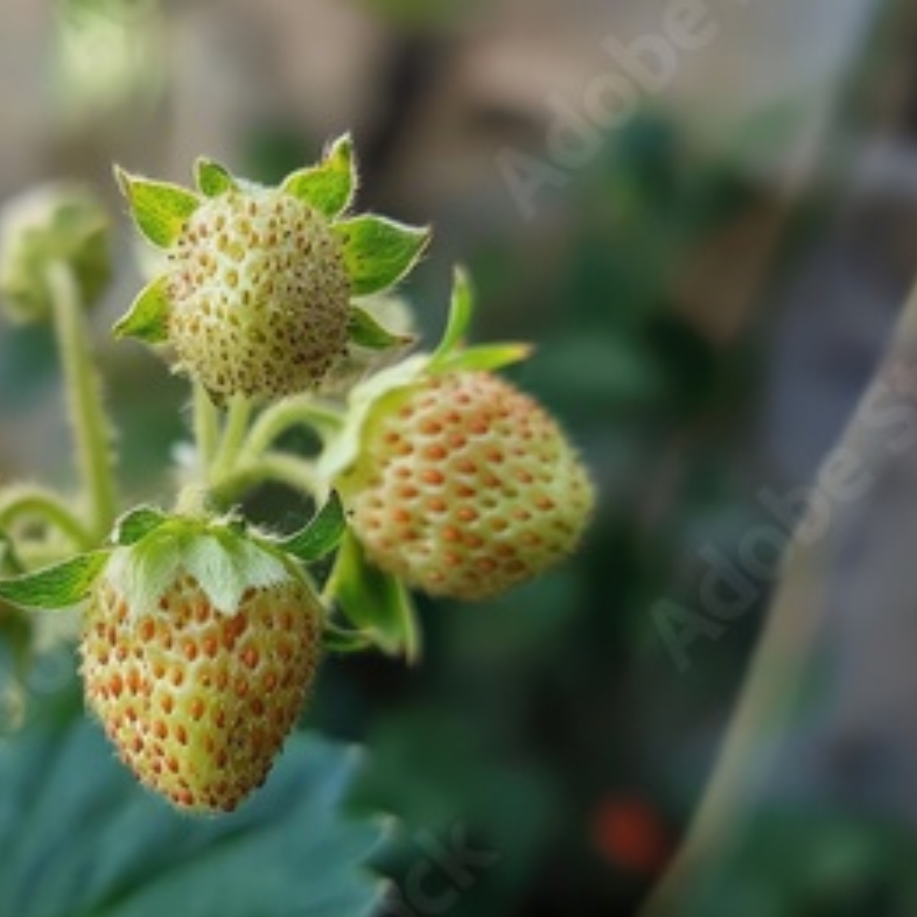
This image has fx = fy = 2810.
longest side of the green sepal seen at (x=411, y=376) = 17 mm
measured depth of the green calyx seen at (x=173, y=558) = 207 mm
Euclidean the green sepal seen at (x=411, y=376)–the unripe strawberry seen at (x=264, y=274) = 30 mm
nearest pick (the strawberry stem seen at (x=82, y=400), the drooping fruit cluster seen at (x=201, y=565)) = the drooping fruit cluster
